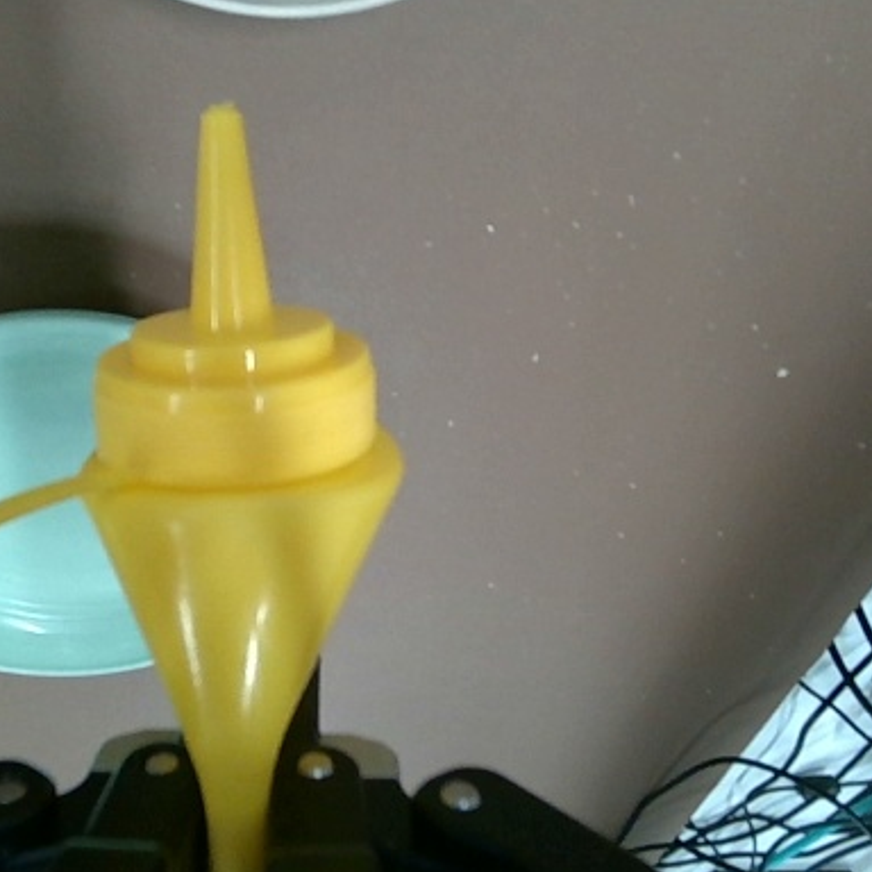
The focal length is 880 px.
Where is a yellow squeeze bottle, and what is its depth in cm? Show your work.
Location: (250, 466)
Edges: (111, 550), (400, 465)
Apparent size = √((400 - 111)² + (550 - 465)²) = 301 px
Real size ≈ 4.0 cm
Distance = focal length × real size / apparent size = 880 × 4.0 / 301 = 11.7 cm
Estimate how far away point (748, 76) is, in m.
0.31
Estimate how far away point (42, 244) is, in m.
0.30
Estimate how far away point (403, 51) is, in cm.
28.4
